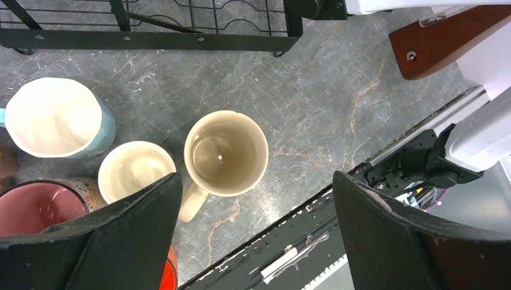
If the wrist camera were remounted upside down, on which side of the gripper would the light blue cup near (57, 120) show up in its photos, right or left?
right
If a wiper moved rightward across the whole photo, which would it pass later, the light blue cup near (57, 120) or the beige cup near (137, 163)?
the beige cup
